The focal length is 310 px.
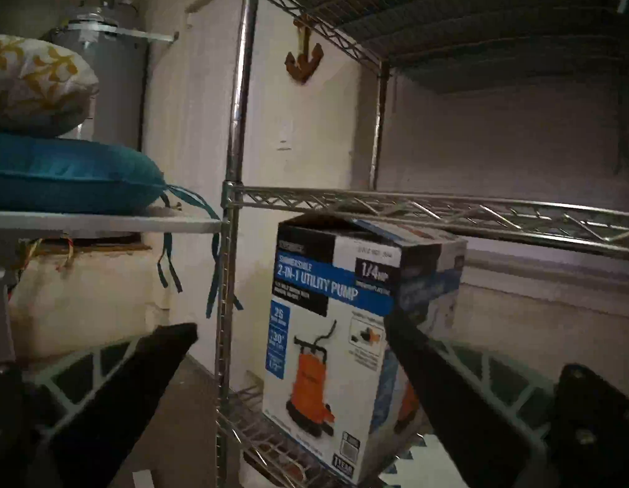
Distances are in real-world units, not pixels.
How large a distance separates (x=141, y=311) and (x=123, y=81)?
4.902 ft

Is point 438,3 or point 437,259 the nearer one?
point 437,259

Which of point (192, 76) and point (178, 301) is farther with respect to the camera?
point (178, 301)

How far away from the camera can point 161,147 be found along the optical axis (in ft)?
5.907

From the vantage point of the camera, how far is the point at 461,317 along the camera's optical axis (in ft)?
2.392

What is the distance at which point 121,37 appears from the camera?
1603 millimetres

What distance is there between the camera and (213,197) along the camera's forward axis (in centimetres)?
143.9

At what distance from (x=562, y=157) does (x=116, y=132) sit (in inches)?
86.30

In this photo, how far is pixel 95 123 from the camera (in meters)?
1.591

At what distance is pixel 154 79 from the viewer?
1.872 m

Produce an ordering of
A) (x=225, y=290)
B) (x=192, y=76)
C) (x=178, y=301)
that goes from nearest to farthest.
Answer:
(x=225, y=290) < (x=192, y=76) < (x=178, y=301)

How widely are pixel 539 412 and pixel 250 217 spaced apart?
1.236 meters

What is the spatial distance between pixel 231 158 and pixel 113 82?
6.071 ft

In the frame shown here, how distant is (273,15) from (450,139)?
2.858 feet

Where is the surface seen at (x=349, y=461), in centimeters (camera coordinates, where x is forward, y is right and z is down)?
(37.4, 5.0, 28.8)

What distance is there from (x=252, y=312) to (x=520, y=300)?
954mm

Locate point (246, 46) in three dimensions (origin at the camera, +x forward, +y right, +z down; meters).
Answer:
(0.436, -0.101, -0.304)

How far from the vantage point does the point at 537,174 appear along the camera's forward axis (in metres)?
0.682

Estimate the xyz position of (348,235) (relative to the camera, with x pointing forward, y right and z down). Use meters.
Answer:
(0.379, 0.043, -0.011)

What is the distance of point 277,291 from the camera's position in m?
0.457

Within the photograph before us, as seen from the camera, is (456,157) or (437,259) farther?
(456,157)

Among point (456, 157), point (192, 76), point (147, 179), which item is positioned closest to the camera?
point (147, 179)

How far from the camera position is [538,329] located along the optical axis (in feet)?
2.046
